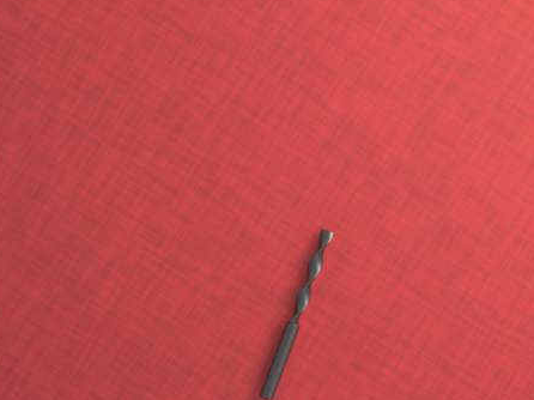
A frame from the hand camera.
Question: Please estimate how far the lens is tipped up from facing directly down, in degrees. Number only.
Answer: 3

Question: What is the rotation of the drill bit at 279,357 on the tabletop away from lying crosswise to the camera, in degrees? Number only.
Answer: 70

